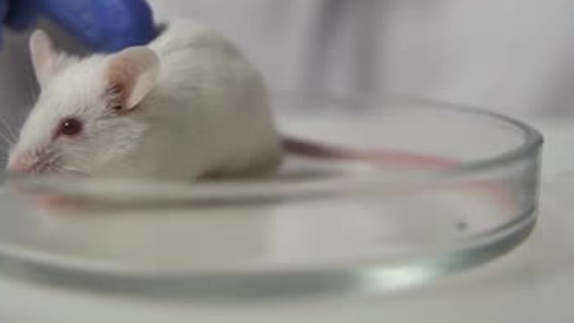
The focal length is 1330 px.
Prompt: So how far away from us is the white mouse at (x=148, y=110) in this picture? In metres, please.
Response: 0.253

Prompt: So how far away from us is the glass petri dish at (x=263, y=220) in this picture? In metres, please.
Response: 0.201

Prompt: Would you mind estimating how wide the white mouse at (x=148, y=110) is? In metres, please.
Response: 0.025

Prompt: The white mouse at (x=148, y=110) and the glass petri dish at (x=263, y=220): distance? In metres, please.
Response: 0.058

